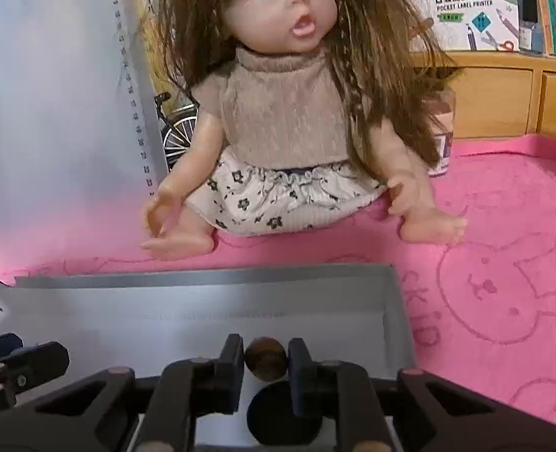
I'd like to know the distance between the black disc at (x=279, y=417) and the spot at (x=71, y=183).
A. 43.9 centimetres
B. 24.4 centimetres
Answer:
B
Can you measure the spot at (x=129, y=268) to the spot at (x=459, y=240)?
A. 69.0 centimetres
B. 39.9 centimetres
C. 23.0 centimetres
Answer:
C
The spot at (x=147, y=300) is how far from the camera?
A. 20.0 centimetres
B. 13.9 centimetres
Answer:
A
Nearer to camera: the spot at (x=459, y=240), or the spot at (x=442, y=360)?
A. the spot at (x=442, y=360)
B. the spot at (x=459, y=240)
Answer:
A
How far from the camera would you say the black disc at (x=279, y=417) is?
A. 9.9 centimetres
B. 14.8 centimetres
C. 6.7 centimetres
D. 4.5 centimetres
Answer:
B
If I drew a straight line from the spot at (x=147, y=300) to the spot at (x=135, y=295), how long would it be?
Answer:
0.8 centimetres
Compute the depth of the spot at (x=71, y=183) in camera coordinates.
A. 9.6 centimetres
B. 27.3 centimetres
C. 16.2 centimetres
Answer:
B
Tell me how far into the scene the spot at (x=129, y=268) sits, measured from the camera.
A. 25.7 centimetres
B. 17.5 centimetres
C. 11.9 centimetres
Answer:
A
